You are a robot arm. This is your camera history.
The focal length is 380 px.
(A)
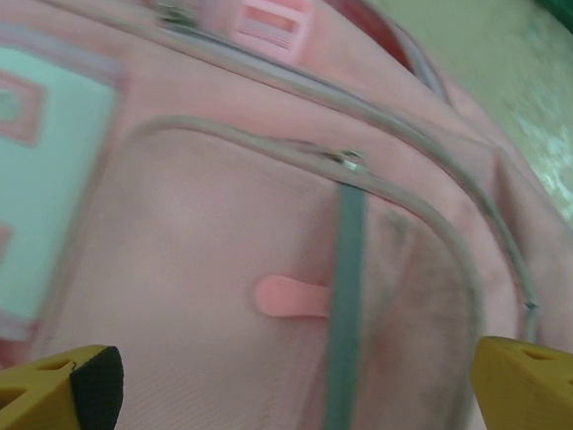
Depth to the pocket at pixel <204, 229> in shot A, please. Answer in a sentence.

I'd say 5.5 inches.

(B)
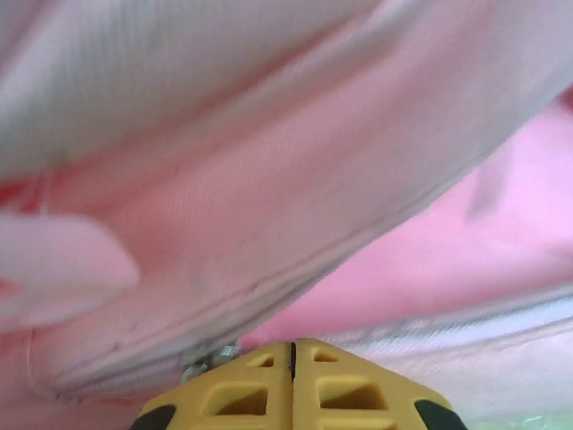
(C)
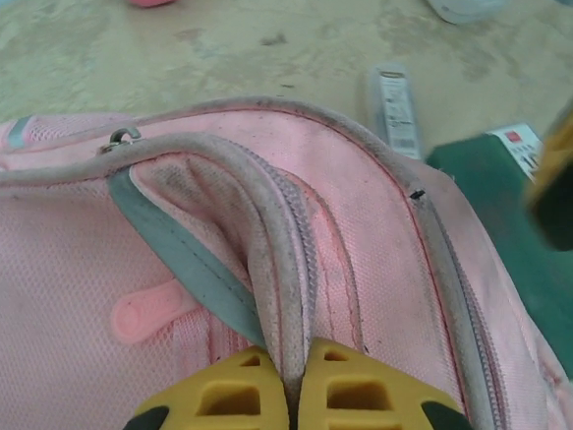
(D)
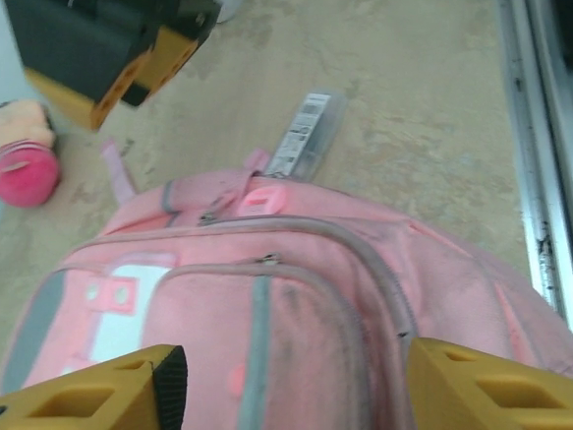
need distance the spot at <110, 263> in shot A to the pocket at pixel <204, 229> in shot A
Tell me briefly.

Around 1.5 inches.

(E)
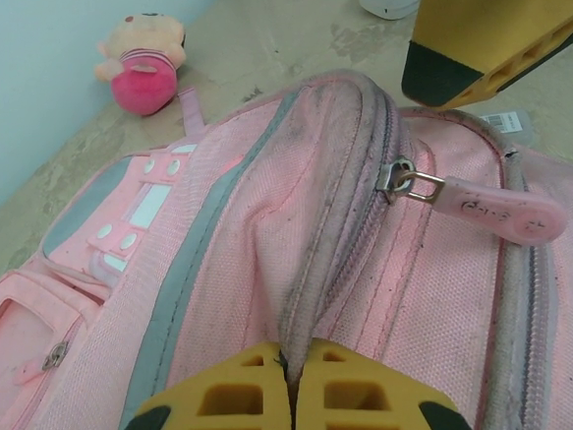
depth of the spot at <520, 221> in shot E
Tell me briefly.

About 3.7 inches.

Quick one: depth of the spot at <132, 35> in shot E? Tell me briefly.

Maybe 21.2 inches.

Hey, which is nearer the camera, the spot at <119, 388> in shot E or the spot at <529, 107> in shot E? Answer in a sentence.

Pretty sure it's the spot at <119, 388> in shot E.

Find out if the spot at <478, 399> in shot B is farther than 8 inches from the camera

no

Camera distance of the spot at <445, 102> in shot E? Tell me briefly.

Somewhere near 5.0 inches.

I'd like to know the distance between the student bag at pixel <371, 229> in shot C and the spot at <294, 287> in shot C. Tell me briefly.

~1.5 inches

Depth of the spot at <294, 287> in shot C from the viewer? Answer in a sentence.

Its depth is about 3.0 inches.

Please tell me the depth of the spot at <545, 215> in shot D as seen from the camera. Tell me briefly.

9.5 inches or so.

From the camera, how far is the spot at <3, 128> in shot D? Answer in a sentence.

The camera is 21.0 inches from the spot at <3, 128> in shot D.

